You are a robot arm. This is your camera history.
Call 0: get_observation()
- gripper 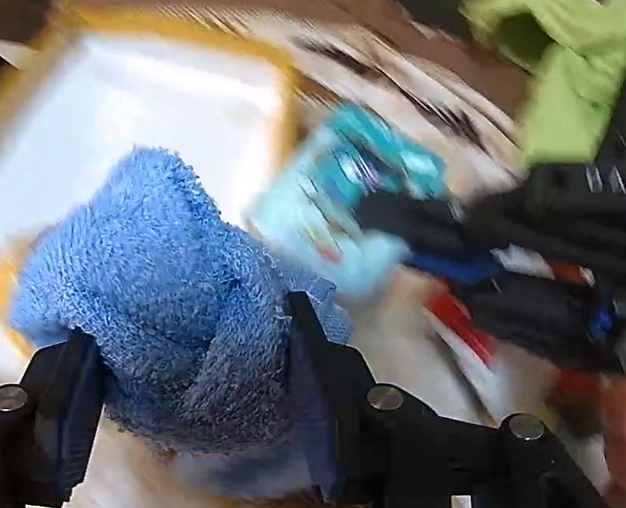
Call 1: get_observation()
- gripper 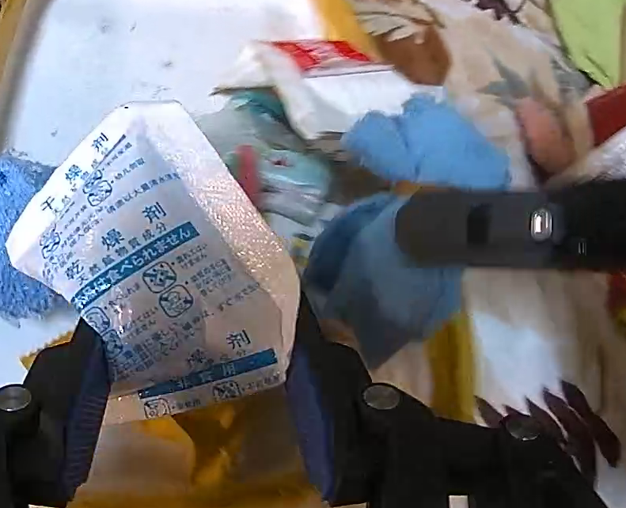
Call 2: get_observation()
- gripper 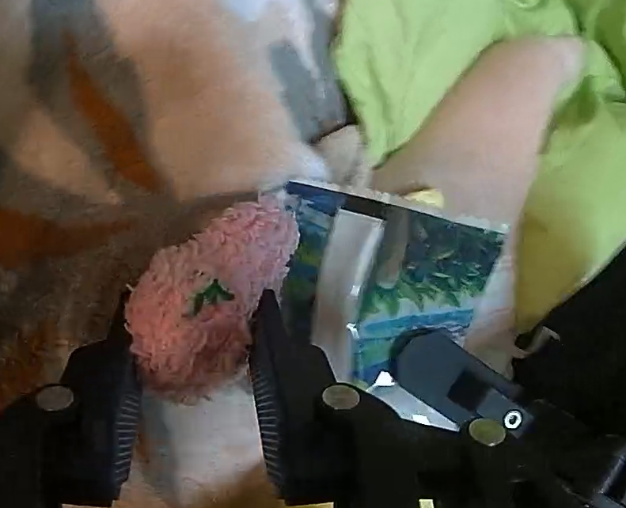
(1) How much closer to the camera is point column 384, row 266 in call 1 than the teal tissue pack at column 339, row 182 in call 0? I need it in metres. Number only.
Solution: 0.062
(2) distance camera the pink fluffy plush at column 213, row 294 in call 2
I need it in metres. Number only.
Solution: 0.100
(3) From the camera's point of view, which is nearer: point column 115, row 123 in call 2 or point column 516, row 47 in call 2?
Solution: point column 115, row 123 in call 2
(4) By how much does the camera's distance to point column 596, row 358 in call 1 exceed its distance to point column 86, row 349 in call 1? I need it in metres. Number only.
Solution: 0.145
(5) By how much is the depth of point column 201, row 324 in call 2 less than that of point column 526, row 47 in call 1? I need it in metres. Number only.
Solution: 0.278
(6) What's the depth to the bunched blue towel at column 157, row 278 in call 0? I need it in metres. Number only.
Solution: 0.107
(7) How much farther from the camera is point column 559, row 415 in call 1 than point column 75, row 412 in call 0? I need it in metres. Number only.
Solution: 0.136
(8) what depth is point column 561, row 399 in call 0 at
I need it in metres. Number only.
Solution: 0.288
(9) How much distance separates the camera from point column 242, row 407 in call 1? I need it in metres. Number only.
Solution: 0.157
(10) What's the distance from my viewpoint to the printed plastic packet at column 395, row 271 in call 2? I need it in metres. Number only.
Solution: 0.131
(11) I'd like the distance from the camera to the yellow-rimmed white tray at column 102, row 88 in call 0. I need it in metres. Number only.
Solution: 0.327
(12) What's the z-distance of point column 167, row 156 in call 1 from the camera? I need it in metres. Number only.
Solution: 0.099
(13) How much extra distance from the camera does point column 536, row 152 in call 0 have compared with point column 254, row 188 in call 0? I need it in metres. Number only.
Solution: 0.145
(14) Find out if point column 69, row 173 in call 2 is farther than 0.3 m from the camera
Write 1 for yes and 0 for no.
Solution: 0
